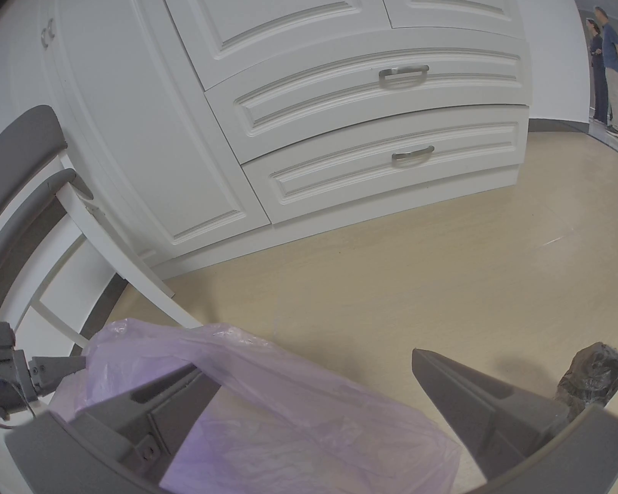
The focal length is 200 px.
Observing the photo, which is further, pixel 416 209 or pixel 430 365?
pixel 416 209

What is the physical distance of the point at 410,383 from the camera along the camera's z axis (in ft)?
0.762

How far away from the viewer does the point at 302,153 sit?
424 mm

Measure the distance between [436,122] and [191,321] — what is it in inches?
26.45

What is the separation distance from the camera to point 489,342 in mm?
219

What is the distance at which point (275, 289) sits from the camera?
47.8 cm

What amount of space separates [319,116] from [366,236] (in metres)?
0.309

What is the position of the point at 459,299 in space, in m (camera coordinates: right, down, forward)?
(0.273, 0.092, 0.294)

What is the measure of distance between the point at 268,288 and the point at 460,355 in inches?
16.95

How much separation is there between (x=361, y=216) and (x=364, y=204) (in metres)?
0.037

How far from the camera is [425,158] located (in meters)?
0.419

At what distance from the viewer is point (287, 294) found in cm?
45.4

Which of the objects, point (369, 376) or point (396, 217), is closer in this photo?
point (369, 376)

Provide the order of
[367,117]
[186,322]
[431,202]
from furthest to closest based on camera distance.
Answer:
[431,202]
[367,117]
[186,322]

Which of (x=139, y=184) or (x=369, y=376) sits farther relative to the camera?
(x=139, y=184)

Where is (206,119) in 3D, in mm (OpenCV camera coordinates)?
(-225, -280, 363)

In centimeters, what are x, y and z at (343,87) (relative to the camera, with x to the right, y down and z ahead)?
(6.4, -31.7, 32.6)

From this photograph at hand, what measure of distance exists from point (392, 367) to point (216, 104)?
23.31 inches

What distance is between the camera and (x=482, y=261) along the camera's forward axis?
32.3 cm

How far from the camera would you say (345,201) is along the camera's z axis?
0.502 metres

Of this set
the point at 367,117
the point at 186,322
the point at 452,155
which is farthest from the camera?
the point at 452,155

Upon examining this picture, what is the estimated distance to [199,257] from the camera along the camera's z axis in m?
0.644

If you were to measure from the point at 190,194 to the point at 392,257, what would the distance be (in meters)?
0.537
